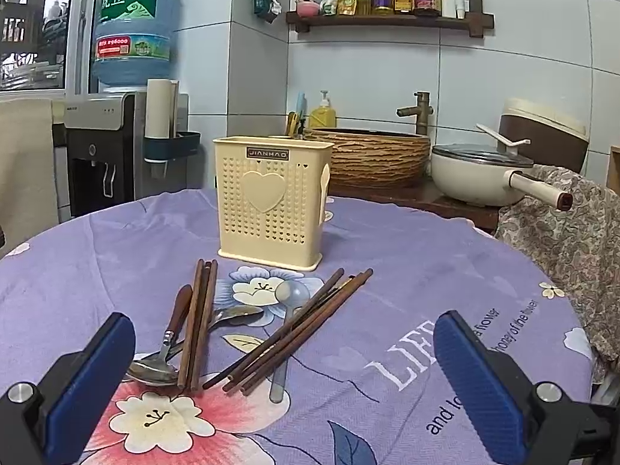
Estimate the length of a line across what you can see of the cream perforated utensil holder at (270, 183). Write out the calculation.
Real span ~ 13.8 cm
Opposite edges: (217, 197), (324, 207)
Span in the image = sqrt((324 - 217)**2 + (207 - 197)**2) = 107 px
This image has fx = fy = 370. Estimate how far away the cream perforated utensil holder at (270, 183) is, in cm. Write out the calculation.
Distance = focal length * real span / span in the image = 370 * 13.8 / 107 = 47.7 cm
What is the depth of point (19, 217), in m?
0.98
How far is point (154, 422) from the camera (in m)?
0.20
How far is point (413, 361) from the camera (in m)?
0.26
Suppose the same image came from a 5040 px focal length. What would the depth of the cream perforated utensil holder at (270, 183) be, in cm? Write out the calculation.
Distance = focal length * real span / span in the image = 5040 * 13.8 / 107 = 650.0 cm
